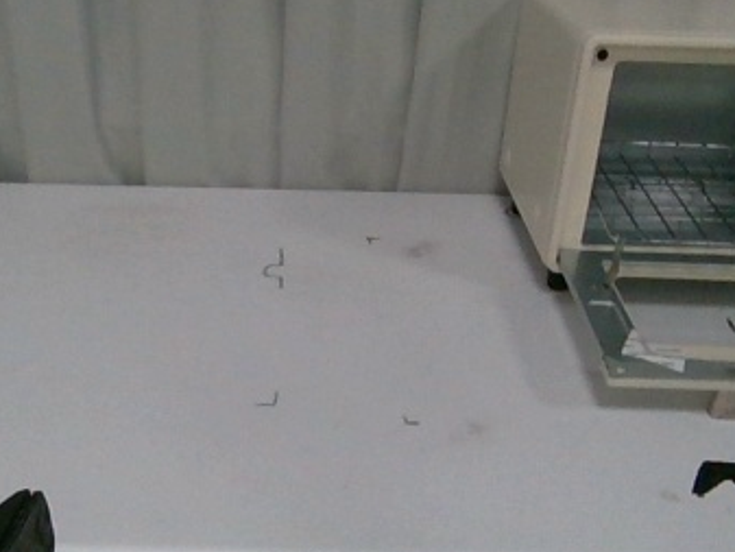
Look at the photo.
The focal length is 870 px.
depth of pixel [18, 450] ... 49 cm.
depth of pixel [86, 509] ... 45 cm.
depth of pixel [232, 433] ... 51 cm.
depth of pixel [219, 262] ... 72 cm.
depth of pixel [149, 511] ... 45 cm.
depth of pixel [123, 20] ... 74 cm.
